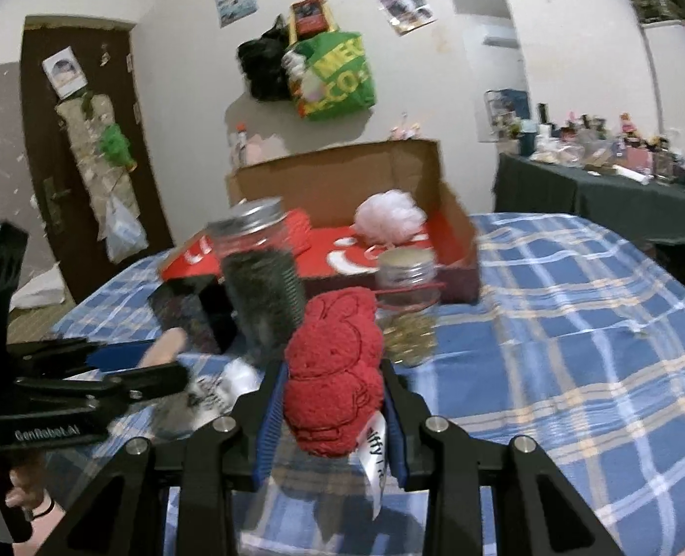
Q: Please report the distance between the lens and pixel (x=453, y=180). Roughly is fine.
A: 127 cm
Q: What's the range from the camera to pixel (x=129, y=437)? Roughly is fine.
A: 17 cm
Q: depth from camera for pixel (x=299, y=484)
Roughly is fine.
A: 14 cm
Q: Let me know how far beyond pixel (x=121, y=307) pixel (x=275, y=113) sits along the viewing direction. Roughly is fine.
A: 85 cm
Q: Where along the depth axis is pixel (x=164, y=230), counting from the camera? Roughly is fine.
A: 154 cm
Q: In this picture, how far from the camera is pixel (x=227, y=457)? Roughly is fine.
A: 6 cm
Q: What distance is there between pixel (x=121, y=307) and pixel (x=299, y=484)? Roughly is fine.
A: 42 cm
